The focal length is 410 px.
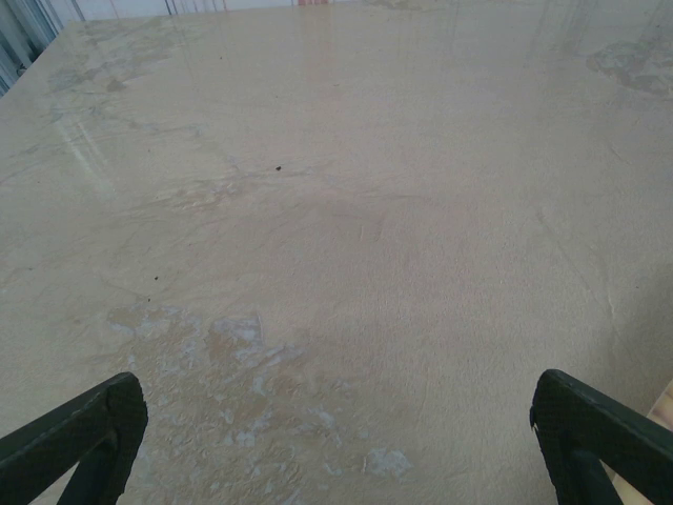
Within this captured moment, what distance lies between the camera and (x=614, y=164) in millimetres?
229

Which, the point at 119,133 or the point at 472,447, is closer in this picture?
the point at 472,447

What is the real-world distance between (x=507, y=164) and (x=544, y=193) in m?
0.028

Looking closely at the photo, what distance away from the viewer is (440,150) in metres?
0.246

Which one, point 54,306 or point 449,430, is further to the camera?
point 54,306

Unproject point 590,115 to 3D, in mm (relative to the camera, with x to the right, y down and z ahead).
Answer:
(165, -86, 259)

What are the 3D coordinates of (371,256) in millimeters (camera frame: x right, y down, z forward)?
(19, 3, 200)

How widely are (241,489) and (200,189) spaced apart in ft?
0.523

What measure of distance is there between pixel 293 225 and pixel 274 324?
5.8 centimetres

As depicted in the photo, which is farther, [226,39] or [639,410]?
[226,39]

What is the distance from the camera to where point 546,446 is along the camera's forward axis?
0.086 metres

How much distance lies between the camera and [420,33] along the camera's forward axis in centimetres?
34.1

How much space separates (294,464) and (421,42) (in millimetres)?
319

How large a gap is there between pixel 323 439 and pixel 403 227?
0.108 metres

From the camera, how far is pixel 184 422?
6.14 inches

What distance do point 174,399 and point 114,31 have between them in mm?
373

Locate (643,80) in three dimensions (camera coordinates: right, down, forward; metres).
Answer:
(0.214, -0.117, 0.279)

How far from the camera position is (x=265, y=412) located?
0.513 feet

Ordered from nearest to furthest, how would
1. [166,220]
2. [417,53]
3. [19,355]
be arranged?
1. [19,355]
2. [166,220]
3. [417,53]

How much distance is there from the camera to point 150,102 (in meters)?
0.301

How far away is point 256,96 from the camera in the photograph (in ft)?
0.976

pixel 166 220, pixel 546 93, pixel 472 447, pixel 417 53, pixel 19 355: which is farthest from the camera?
pixel 417 53

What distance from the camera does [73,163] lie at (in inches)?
10.30
